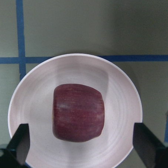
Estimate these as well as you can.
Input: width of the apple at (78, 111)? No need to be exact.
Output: About 6 cm
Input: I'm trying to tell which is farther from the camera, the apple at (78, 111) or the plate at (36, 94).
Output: The plate
